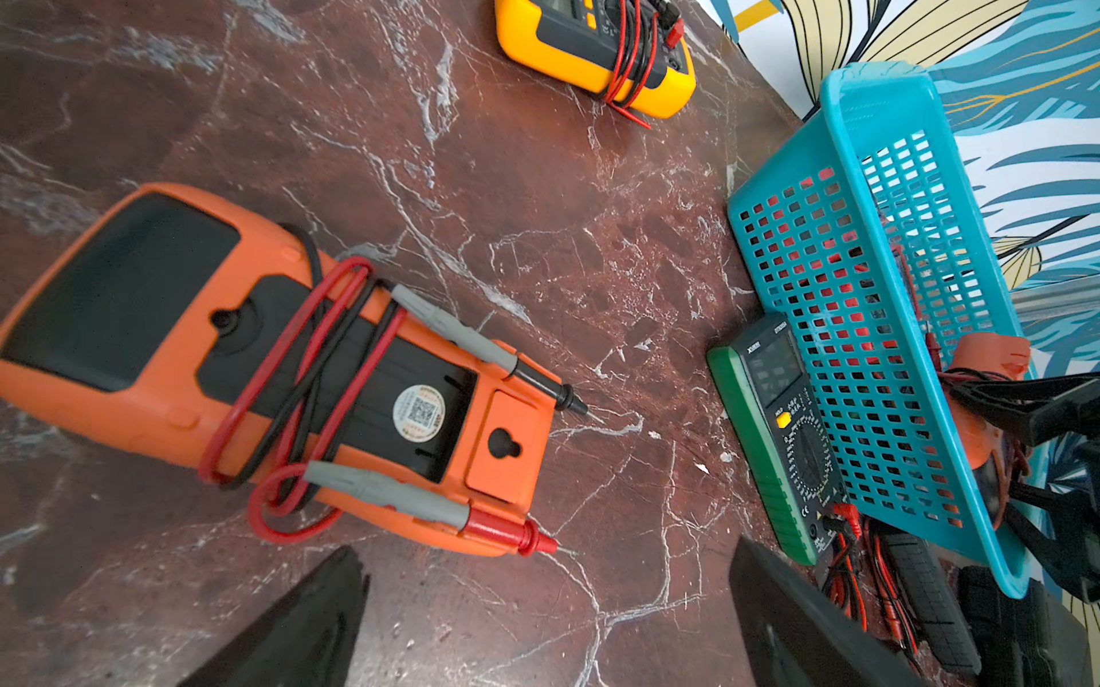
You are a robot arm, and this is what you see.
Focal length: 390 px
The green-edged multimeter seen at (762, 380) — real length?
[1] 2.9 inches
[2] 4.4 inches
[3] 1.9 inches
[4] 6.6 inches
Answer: [4]
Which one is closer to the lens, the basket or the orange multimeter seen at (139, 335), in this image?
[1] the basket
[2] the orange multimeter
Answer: [2]
